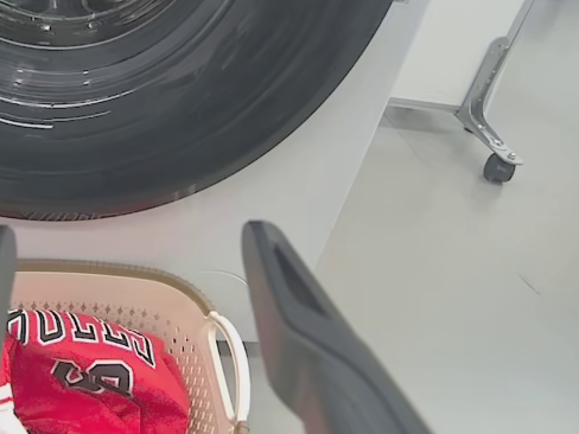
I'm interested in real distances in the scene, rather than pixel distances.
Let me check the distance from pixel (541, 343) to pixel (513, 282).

approx. 10.7 cm

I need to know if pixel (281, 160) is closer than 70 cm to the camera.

yes

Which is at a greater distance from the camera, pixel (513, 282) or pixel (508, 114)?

pixel (508, 114)

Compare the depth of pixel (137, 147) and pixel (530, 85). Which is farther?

pixel (530, 85)

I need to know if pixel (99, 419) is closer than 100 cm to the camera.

yes

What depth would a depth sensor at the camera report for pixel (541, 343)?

approx. 86.0 cm

